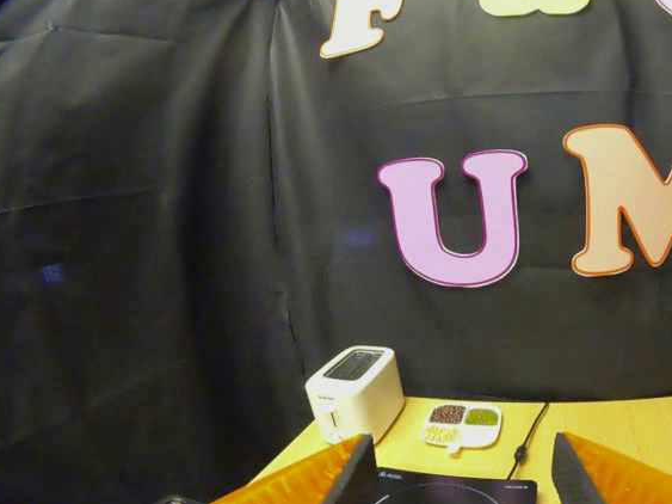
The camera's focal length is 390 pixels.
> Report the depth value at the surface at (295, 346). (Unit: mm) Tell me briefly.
The surface at (295, 346) sits about 1016 mm away.
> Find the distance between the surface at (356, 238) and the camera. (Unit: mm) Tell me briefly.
Looks like 837 mm.
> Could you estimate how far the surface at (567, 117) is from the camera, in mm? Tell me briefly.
Its depth is about 532 mm.
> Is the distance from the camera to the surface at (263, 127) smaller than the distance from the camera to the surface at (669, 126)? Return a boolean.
false
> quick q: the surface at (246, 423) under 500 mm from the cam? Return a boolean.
false
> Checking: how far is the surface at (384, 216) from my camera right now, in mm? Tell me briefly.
Depth: 785 mm.
